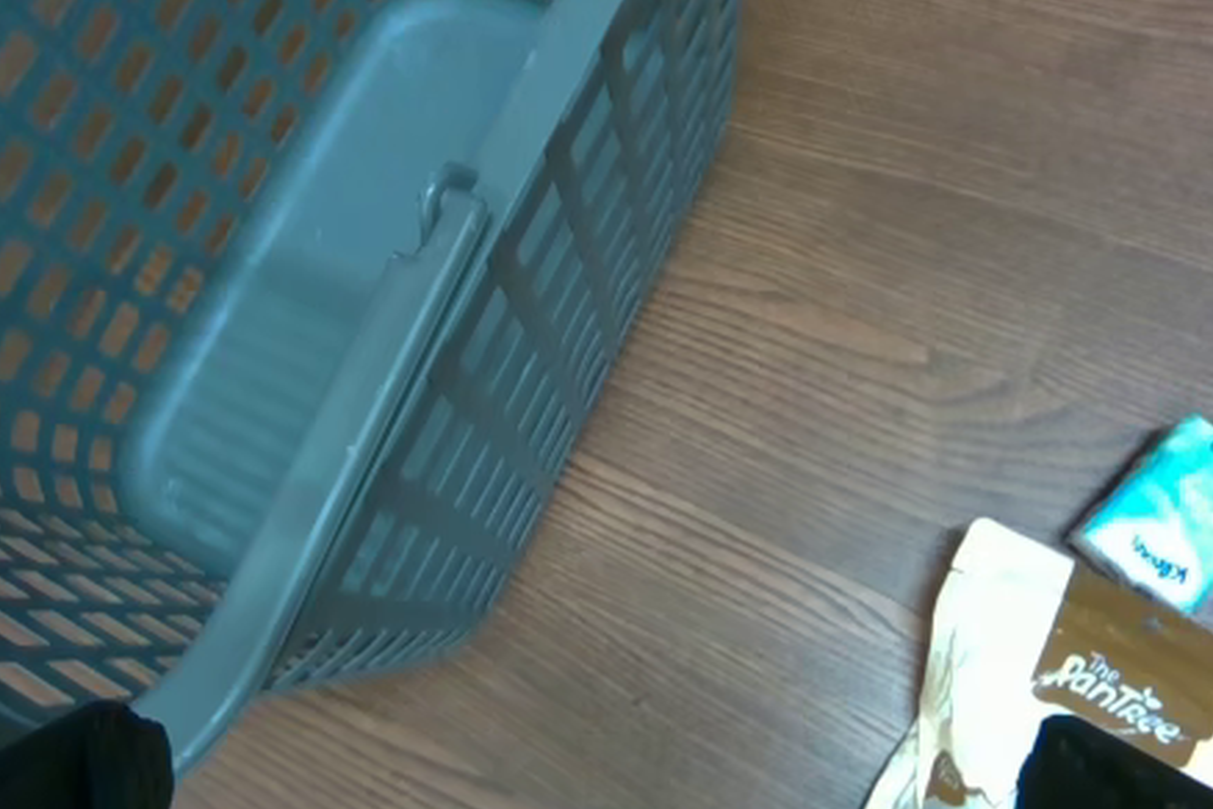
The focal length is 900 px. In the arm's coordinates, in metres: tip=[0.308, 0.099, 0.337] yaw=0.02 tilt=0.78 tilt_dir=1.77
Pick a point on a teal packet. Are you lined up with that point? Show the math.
Teal packet: pixel (1200, 500)
Where the gripper would land if it went straight down: (709, 730)
Offset right in the picture ≈ 0.210 m
Offset up in the picture ≈ 0.094 m
Picture right, in the arm's axes = (cos(yaw), sin(yaw)) = (cos(0.02), sin(0.02)) = (1.000, 0.020)
Picture up, in the arm's axes = (-sin(yaw), cos(yaw)) = (-0.020, 1.000)
Move = offset right × picture right + offset up × picture up = 0.210 × (1.000, 0.020) + 0.094 × (-0.020, 1.000) = (0.208, 0.098) m
New position = tip + move = (0.308, 0.099) + (0.208, 0.098) = (0.516, 0.197) m
Length of the move = √(0.208² + 0.098²) = 0.230 m
Lined up (within 0.02 m)? 0.230 ≥ 0.02, so no
